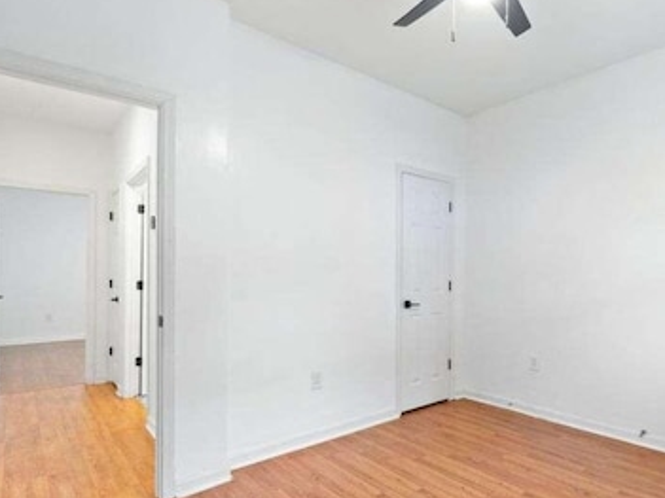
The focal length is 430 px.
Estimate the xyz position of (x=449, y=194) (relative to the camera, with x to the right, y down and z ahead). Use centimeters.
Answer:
(122, -54, 420)

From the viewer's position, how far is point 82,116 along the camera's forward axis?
16.2 ft

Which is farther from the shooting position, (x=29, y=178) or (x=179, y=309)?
(x=29, y=178)

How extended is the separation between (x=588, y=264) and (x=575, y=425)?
4.26 feet

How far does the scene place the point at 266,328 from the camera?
9.99 ft

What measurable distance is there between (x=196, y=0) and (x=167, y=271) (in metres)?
1.56

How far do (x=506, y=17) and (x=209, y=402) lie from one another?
261 centimetres

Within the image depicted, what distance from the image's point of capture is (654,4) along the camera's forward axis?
231 centimetres

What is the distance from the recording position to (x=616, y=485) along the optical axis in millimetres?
2198

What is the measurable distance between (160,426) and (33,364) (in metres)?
4.88

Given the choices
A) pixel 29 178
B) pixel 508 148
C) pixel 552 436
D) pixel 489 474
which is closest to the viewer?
pixel 489 474

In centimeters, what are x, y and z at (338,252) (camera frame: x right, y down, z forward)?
(10, 4, 341)

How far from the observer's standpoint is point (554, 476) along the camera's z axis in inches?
93.4

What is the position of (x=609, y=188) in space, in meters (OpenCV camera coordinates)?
(2.14, -0.47, 3.01)

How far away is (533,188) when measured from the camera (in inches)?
142

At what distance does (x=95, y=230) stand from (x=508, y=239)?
14.3ft

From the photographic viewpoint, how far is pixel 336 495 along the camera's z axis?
239cm

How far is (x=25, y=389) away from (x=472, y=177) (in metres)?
5.03

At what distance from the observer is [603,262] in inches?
119

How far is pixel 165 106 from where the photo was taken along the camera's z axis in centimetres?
264

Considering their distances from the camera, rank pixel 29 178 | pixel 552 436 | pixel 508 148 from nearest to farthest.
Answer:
pixel 552 436 < pixel 508 148 < pixel 29 178

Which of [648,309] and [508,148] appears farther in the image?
[508,148]
